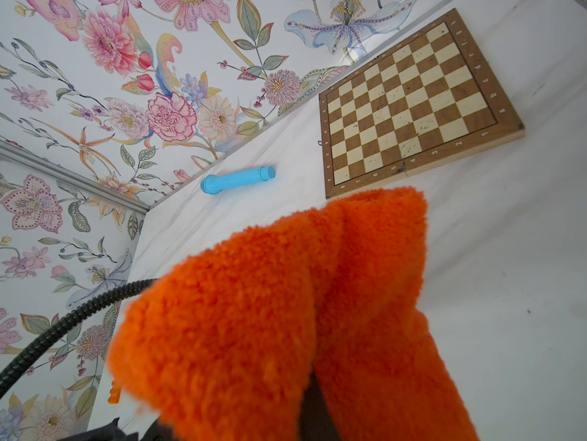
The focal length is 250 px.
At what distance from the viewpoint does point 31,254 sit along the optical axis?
0.659 meters

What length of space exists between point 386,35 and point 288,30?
0.645ft

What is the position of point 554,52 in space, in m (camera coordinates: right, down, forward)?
(0.302, -0.182, 0.308)

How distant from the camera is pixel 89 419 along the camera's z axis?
690mm

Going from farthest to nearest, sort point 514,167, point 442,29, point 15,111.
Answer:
point 15,111 → point 442,29 → point 514,167

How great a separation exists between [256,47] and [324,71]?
15.8cm

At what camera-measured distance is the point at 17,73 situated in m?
0.501

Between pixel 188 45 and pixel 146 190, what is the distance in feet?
1.850

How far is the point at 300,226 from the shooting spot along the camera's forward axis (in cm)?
7.6

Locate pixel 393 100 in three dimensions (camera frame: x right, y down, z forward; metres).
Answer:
(0.156, -0.178, 0.401)

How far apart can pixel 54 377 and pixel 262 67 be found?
95.5 cm

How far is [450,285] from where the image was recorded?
11.37 inches

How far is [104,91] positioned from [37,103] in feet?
0.633

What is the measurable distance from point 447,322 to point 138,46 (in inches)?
27.11

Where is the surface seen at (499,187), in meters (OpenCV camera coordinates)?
(0.227, -0.034, 0.294)

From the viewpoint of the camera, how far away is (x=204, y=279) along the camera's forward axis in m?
0.057

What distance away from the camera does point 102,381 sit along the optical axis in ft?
2.185

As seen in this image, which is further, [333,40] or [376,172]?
[333,40]

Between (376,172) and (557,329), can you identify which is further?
(376,172)

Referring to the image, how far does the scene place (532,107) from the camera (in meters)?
0.302

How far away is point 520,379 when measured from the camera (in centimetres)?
23.8

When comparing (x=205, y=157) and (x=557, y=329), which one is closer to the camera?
(x=557, y=329)

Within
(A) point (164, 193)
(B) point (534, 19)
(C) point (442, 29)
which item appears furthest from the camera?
(A) point (164, 193)
